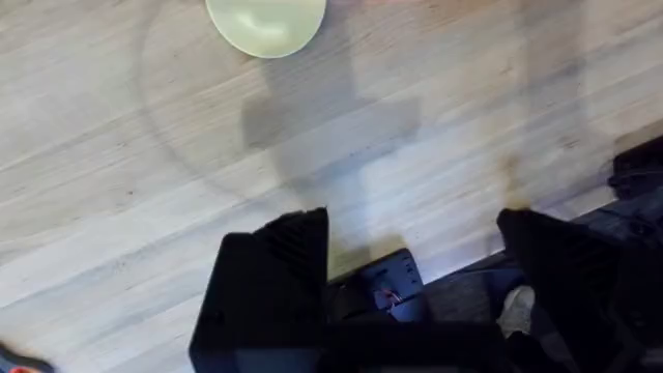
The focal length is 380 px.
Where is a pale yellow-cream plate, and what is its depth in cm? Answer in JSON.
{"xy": [266, 24], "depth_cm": 37.5}
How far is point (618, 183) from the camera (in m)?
0.504
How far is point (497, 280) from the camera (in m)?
0.536
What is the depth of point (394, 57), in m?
0.410
